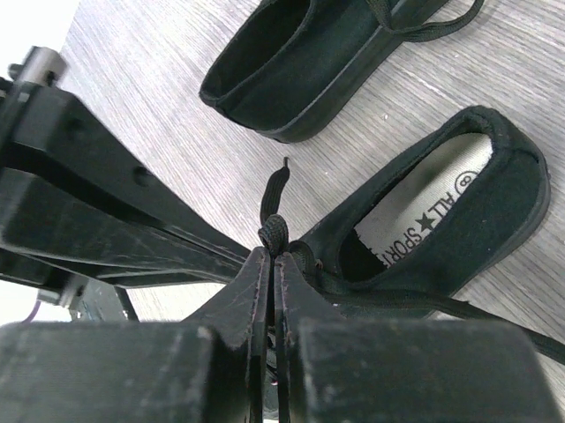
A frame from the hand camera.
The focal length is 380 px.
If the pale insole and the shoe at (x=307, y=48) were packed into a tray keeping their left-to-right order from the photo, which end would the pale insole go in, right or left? right
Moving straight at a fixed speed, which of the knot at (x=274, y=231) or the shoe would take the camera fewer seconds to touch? the knot
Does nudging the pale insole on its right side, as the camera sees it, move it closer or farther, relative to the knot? closer
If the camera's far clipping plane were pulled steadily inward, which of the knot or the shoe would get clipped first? the shoe
